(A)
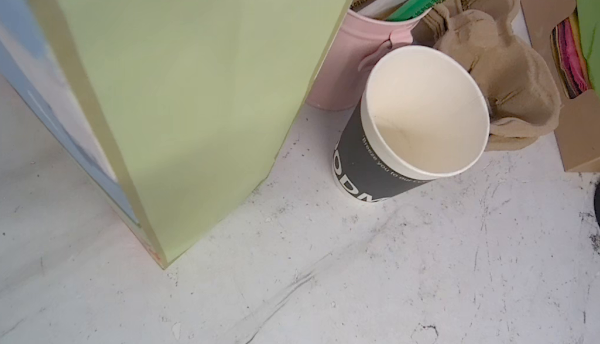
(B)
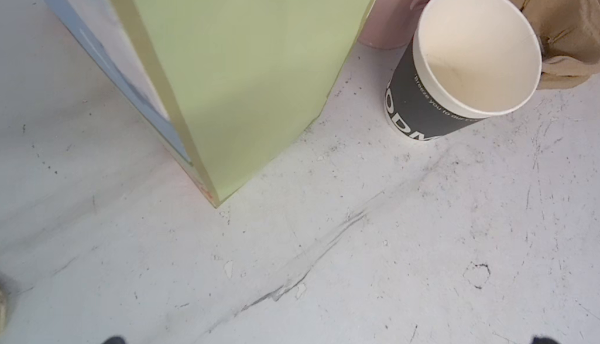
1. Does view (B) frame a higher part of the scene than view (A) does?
no
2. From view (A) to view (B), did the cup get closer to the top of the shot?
yes
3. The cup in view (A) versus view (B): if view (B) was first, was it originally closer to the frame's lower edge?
no
